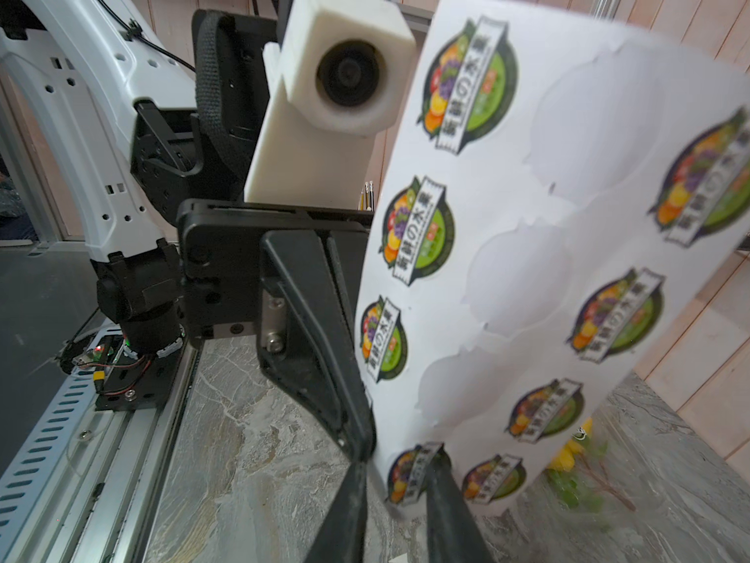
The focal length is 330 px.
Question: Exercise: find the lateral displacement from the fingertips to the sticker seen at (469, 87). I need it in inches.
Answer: The lateral shift required before the jaws line up with the sticker seen at (469, 87) is 0.5 inches right.

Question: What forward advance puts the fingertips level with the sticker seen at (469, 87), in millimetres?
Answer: Looking down the gripper's axis, the fingertips are behind the sticker seen at (469, 87) by 7 millimetres.

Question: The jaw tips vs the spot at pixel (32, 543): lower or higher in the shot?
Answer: In the shot, the jaw tips appear higher than the spot at pixel (32, 543).

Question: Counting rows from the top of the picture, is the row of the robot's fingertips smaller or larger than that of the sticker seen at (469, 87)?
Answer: The row number is larger for the robot's fingertips.

